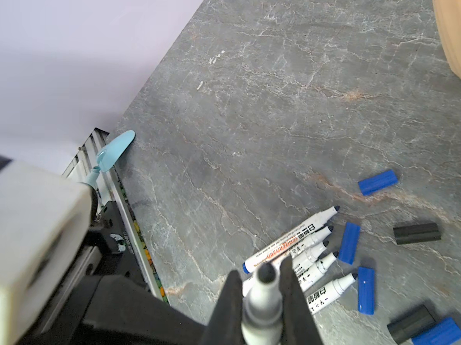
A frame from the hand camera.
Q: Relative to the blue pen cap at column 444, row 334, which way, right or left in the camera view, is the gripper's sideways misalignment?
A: Left
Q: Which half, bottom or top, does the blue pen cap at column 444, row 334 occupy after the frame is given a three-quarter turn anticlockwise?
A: Bottom
